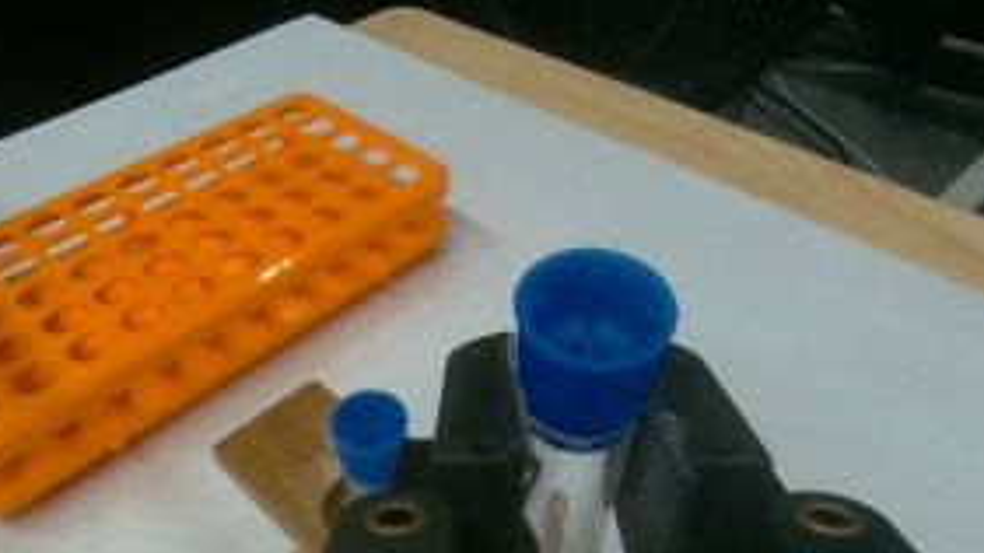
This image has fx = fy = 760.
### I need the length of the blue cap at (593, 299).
2.1cm.

